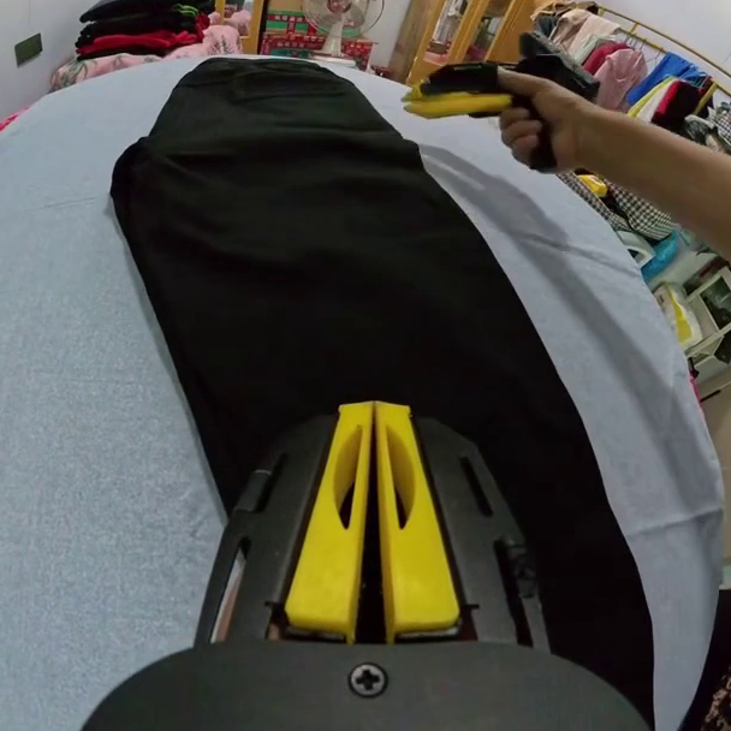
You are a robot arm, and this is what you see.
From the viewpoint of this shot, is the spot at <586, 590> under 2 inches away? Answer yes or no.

No.

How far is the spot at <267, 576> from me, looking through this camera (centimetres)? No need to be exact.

About 6 centimetres.

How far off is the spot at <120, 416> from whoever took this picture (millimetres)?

About 132 millimetres.

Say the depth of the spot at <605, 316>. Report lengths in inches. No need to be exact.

About 10 inches.

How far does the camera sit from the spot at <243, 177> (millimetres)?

About 220 millimetres.

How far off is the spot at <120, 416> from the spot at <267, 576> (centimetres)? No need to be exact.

About 12 centimetres.

